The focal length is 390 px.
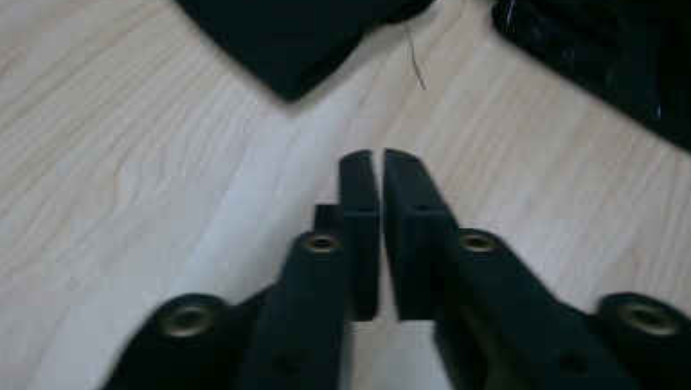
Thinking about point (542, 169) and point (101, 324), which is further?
point (542, 169)

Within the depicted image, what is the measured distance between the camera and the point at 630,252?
0.14m

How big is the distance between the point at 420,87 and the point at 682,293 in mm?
120

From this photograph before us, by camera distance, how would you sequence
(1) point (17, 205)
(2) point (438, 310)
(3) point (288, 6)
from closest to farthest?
(2) point (438, 310), (1) point (17, 205), (3) point (288, 6)

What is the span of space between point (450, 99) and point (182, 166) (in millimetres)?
108

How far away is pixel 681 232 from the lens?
142 millimetres

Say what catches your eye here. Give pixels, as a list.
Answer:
- loose thread (414, 62)

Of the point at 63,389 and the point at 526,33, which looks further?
the point at 526,33

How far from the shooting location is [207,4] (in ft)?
0.52

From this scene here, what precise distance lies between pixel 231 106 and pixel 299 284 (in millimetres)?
107

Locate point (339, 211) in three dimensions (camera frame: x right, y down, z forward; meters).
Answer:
(-0.001, 0.003, 0.084)

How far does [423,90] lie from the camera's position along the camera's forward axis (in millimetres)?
162

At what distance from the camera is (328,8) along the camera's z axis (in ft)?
0.53

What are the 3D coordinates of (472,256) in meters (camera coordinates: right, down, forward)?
(0.023, 0.011, 0.070)

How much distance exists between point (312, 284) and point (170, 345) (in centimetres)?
2.2

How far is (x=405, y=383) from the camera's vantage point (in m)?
0.12

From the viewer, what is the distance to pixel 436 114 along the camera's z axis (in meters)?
0.16

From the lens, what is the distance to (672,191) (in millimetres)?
149
